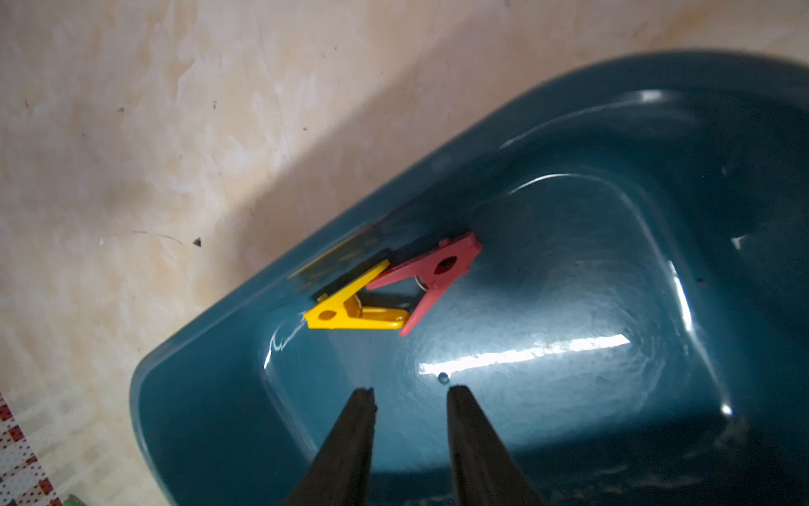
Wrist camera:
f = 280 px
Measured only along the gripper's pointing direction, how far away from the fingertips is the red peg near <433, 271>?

Around 1.8 inches forward.

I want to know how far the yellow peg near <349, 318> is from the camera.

Around 5.5 inches.

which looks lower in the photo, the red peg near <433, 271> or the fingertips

In the photo, the fingertips appear lower than the red peg near <433, 271>.

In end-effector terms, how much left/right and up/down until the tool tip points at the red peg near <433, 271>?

Go 0.4 inches right and 1.0 inches up.

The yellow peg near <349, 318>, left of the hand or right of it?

I'd say left.

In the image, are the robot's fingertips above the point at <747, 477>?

Yes.

